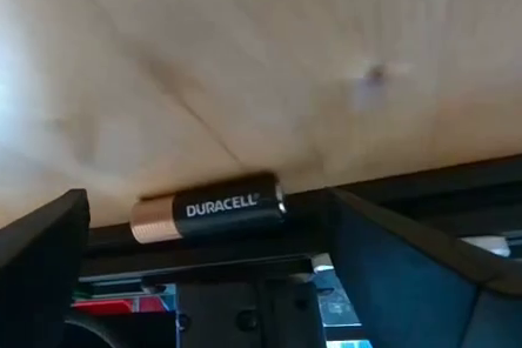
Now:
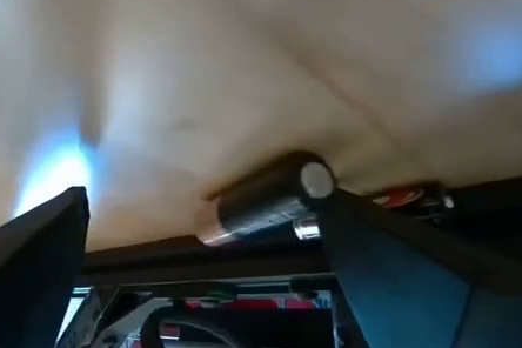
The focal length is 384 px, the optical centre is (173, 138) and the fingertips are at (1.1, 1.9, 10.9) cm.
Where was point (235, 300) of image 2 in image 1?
[89, 300]
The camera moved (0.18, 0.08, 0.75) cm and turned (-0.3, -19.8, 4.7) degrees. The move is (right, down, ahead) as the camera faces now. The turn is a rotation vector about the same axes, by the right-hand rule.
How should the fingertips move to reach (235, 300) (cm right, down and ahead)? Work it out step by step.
Match in image 1: (89, 300)
Lens distortion: small
Corrected for the turn = (89, 300) rotated by (0.3, 19.8, -4.7) degrees = (237, 297)
Disparity in y = 297 - 300 = -3 px, too small to triangulate
Depth ≈ 16.3 cm
Right of the camera = (x - centre x) × depth / focal length = (235 - 173) × 16.3 / 384 = 2.6 cm
Down from the camera = (y - centre y) × depth / focal length = (300 - 138) × 16.3 / 384 = 6.9 cm
Offset = (right, down, depth) - fingertips = (2.6, 6.9, 16.3) - (1.1, 1.9, 10.9) = (1.5, 5.0, 5.4) cm
Between the fingers? no
